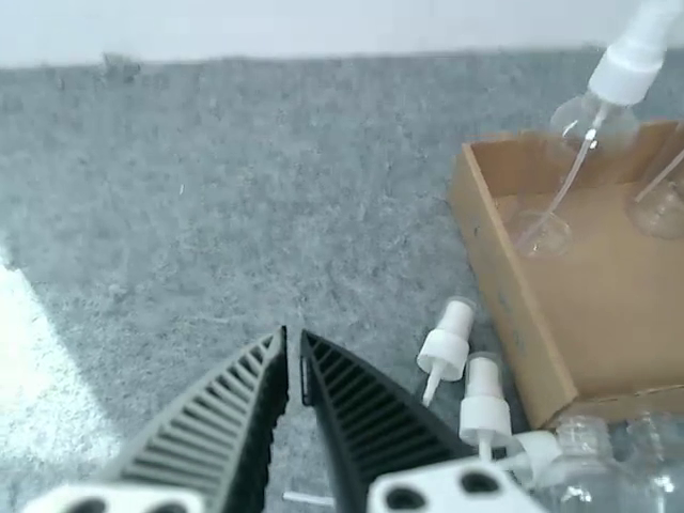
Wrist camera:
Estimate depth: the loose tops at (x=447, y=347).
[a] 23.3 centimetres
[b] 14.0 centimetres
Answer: a
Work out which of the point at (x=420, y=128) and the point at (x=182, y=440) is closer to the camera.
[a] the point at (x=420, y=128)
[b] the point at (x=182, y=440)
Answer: b
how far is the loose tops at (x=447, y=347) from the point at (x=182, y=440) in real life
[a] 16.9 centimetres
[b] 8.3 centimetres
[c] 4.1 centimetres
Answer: a
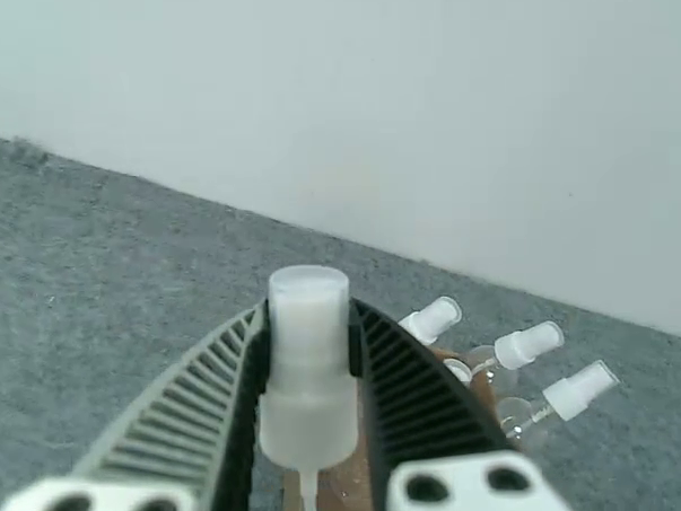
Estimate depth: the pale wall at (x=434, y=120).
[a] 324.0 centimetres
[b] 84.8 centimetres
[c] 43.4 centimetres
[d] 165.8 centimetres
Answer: c
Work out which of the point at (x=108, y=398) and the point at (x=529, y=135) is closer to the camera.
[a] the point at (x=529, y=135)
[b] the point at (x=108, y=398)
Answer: b
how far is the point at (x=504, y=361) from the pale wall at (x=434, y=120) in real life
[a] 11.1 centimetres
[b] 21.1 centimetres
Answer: b
